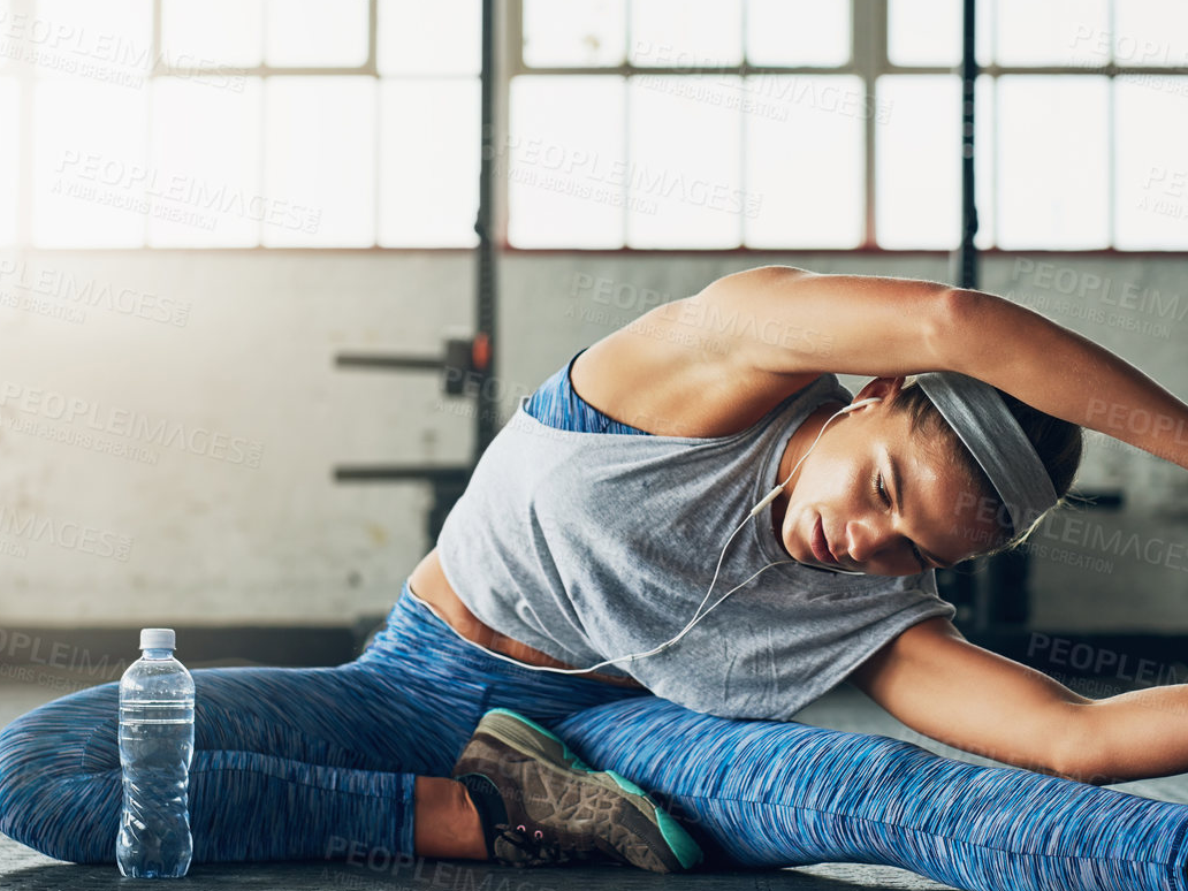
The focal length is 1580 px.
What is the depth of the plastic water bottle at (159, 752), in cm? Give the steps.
Endpoints: (155, 628), (155, 877)
Physical span: about 23.9 cm
Span in the image = 877 - 628 = 249 px
Distance = focal length * physical span / span in the image = 1580 * 23.9 / 249 = 151.7 cm
